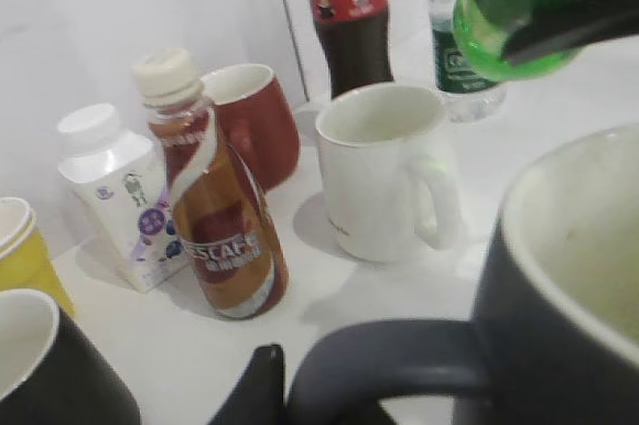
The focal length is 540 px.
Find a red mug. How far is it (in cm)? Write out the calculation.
Position in the image: (255, 117)
Edge pixels: (230, 66), (287, 177)
Apparent size = √((287 − 230)² + (177 − 66)²) = 125 px
Real size ≈ 10.9 cm
Depth = focal length × real size ÷ apparent size = 540 × 10.9 ÷ 125 = 47.1 cm
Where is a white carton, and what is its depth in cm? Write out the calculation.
Position in the image: (116, 194)
Edge pixels: (77, 110), (174, 273)
Apparent size = √((174 − 77)² + (273 − 110)²) = 190 px
Real size ≈ 12.9 cm
Depth = focal length × real size ÷ apparent size = 540 × 12.9 ÷ 190 = 36.7 cm
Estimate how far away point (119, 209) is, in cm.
35.8
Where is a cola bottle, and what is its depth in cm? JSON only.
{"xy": [353, 40], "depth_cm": 42.7}
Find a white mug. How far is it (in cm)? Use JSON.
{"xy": [386, 172], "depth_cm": 31.6}
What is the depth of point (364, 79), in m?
0.449
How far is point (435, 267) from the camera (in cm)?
34.4
